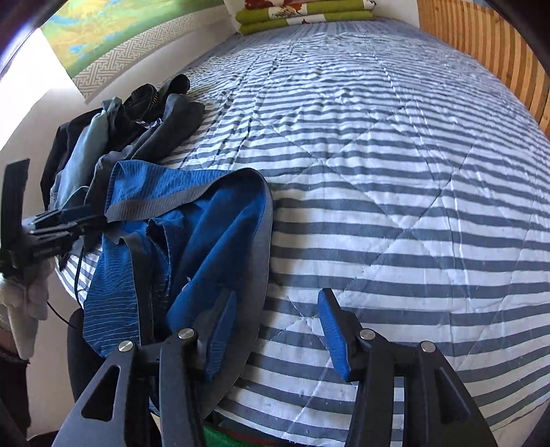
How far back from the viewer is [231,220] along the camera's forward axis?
16.6cm

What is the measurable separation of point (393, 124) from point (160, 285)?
27.9 cm

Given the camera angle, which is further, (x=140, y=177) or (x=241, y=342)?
(x=140, y=177)

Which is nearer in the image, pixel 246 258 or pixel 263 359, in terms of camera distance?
pixel 263 359

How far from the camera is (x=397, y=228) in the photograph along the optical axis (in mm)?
139

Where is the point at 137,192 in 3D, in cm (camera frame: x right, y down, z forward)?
(-16.6, -5.5, 21.0)

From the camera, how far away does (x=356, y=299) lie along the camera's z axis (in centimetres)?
12.8

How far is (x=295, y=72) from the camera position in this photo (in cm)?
30.3

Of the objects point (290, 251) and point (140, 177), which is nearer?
point (290, 251)

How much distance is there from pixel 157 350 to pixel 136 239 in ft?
0.40

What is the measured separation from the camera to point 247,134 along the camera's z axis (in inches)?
9.63

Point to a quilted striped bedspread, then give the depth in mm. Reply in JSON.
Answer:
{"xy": [395, 192], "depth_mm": 151}

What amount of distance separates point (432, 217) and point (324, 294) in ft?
0.36

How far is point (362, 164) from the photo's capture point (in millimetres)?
172

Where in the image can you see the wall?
[31,86]

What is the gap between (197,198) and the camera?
184mm

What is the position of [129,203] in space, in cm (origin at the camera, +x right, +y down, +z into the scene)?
(-17.5, -4.3, 20.6)

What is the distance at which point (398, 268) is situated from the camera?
0.13 m

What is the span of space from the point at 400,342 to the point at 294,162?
0.18 meters

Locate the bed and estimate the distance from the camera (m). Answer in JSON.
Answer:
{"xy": [395, 171], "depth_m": 0.159}
